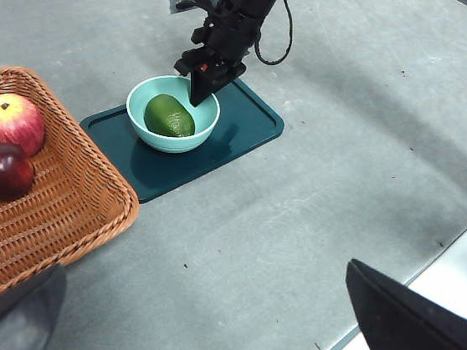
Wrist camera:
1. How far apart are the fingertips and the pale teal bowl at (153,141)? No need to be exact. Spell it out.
thirty-seven centimetres
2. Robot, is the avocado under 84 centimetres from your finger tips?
yes
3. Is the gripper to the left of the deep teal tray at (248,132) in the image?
yes
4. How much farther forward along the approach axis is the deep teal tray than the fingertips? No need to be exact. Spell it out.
forty-four centimetres
